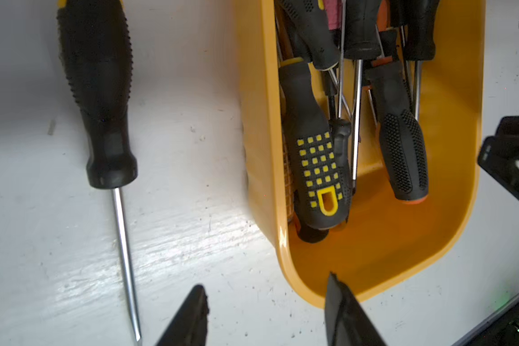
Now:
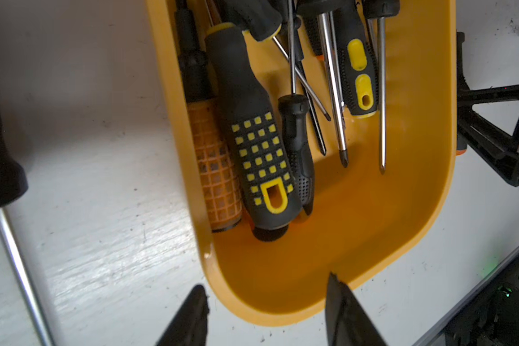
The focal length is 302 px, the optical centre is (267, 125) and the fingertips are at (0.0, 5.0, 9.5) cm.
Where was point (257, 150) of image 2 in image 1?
[316, 162]
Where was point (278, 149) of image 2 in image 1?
[333, 163]
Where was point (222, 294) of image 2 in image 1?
[292, 279]
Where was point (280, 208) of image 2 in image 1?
[331, 211]
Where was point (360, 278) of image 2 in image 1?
[377, 288]
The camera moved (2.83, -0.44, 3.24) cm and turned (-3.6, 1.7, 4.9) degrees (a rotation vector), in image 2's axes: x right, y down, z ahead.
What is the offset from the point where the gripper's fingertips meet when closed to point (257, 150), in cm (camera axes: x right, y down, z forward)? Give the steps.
Same point in image 1: (316, 162)
Lens distortion: small
With the camera's turn undone = (316, 162) rotated by (3.6, -1.7, -4.9) degrees = (309, 139)
Parallax in x = 309 - 257 = 52 px
Pixels from centre = 309 - 267 = 42 px
Depth = (focal length * move right - pixels from centre * move ahead) / parallax = (302 * 2.83 - 42 * 3.24) / 52 = (854.66 - 136.08) / 52 = 718.58 / 52 = 13.8 cm
Right of the camera = (x - centre x) * depth / focal length = (257 - 267) * 13.8 / 302 = -0.5 cm
Down from the camera = (y - centre y) * depth / focal length = (150 - 125) * 13.8 / 302 = 1.1 cm
From the fingertips = (right, down, depth) - fingertips = (-0.5, 1.1, 13.8) - (0.0, 5.0, 9.5) = (-0.5, -3.9, 4.3) cm
Is that point where the fingertips would close? no
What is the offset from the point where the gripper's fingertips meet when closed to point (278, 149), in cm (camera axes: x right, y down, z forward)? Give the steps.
Same point in image 1: (333, 163)
Lens distortion: small
With the camera's turn undone = (333, 163) rotated by (3.6, -1.7, -4.9) degrees = (326, 138)
Parallax in x = 326 - 278 = 48 px
Pixels from centre = 326 - 267 = 59 px
Depth = (focal length * move right - pixels from centre * move ahead) / parallax = (302 * 2.83 - 59 * 3.24) / 48 = (854.66 - 191.16) / 48 = 663.5 / 48 = 13.8 cm
Right of the camera = (x - centre x) * depth / focal length = (278 - 267) * 13.8 / 302 = 0.5 cm
Down from the camera = (y - centre y) * depth / focal length = (149 - 125) * 13.8 / 302 = 1.1 cm
From the fingertips = (right, down, depth) - fingertips = (0.5, 1.1, 13.8) - (0.0, 5.0, 9.5) = (0.5, -3.9, 4.3) cm
Is that point where the fingertips would close? no
